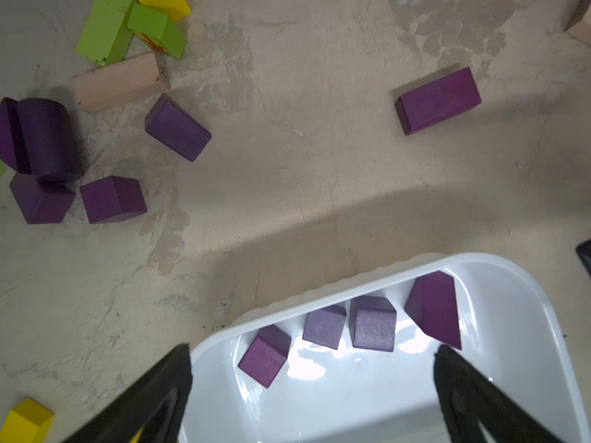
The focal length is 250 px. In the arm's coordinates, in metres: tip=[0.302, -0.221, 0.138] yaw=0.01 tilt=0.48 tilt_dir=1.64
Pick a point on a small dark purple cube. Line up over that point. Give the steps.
Small dark purple cube: pixel (324, 325)
Going straight down, the gripper lands at: (317, 302)
Offset right in the image ~ 0.006 m
Offset up in the image ~ -0.032 m
Image right, in the arm's axes = (cos(yaw), sin(yaw)) = (cos(0.01), sin(0.01)) = (1.000, 0.010)
Image up, in the arm's axes = (-sin(yaw), cos(yaw)) = (-0.010, 1.000)
Move = offset right * image right + offset up * image up = 0.006 * (1.000, 0.010) + (-0.032) * (-0.010, 1.000) = (0.006, -0.032) m
Goal = tip + move = (0.302, -0.221) + (0.006, -0.032) = (0.308, -0.253) m
Length of the move = sqrt(0.006**2 + (-0.032)**2) = 0.033 m
Lined up before moving (within 0.02 m)? 0.033 >= 0.02, so no
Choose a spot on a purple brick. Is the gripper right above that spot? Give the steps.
Purple brick: pixel (445, 97)
Going straight down, the gripper lands at: (317, 302)
Offset right in the image ~ 0.101 m
Offset up in the image ~ 0.139 m
Image right, in the arm's axes = (cos(yaw), sin(yaw)) = (cos(0.01), sin(0.01)) = (1.000, 0.010)
Image up, in the arm's axes = (-sin(yaw), cos(yaw)) = (-0.010, 1.000)
Move = offset right * image right + offset up * image up = 0.101 * (1.000, 0.010) + 0.139 * (-0.010, 1.000) = (0.100, 0.140) m
Goal = tip + move = (0.302, -0.221) + (0.100, 0.140) = (0.402, -0.081) m
Length of the move = sqrt(0.100**2 + 0.140**2) = 0.172 m
Lined up (within 0.02 m)? 0.172 >= 0.02, so no
